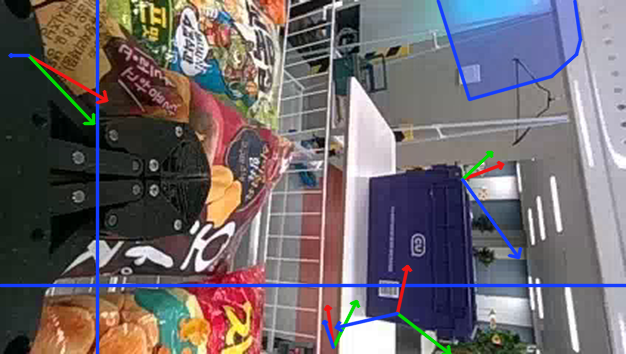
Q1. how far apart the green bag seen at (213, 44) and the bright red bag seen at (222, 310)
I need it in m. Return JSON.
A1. {"result_m": 0.242}

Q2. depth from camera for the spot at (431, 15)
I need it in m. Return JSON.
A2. {"result_m": 2.144}

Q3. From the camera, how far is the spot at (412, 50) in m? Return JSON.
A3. {"result_m": 2.253}

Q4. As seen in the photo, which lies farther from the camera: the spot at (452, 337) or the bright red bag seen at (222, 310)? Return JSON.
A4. {"result": "spot at (452, 337)"}

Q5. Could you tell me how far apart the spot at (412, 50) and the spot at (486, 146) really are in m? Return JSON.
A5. {"result_m": 0.834}

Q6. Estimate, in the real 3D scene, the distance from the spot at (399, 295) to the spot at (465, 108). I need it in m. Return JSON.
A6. {"result_m": 1.417}

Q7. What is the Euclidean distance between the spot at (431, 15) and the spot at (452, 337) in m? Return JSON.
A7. {"result_m": 2.007}

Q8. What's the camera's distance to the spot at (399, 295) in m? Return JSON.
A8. {"result_m": 1.037}

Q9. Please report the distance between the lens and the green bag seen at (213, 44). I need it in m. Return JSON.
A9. {"result_m": 0.303}

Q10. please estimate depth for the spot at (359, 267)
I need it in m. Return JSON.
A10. {"result_m": 1.066}

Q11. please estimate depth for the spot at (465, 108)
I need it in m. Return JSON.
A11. {"result_m": 1.994}

